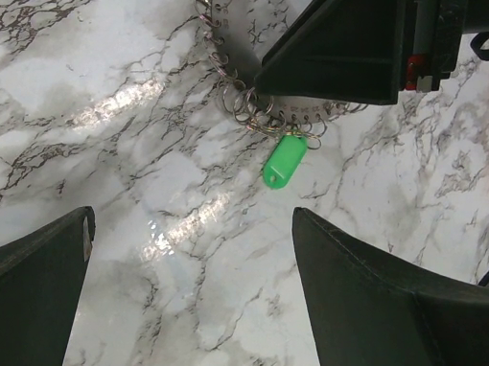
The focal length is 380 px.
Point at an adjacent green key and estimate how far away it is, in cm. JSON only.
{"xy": [278, 170], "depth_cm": 26.6}
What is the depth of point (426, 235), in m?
0.35
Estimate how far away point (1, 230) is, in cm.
19.2
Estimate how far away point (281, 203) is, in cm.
27.4
